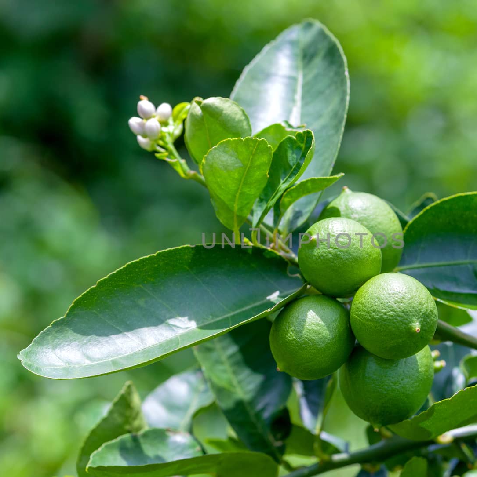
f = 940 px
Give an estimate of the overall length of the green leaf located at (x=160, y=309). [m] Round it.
0.13m, roughly.
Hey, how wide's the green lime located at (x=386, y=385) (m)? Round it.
Close to 0.04m.
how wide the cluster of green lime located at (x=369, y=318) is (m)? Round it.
I'd put it at 0.07m.
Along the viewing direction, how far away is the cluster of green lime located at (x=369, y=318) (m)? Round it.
The camera is 0.41m from the cluster of green lime located at (x=369, y=318).
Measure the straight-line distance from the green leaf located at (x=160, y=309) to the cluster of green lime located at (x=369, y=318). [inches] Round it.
Somewhere around 4in.
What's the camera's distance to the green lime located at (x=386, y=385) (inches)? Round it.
Roughly 16in from the viewpoint.
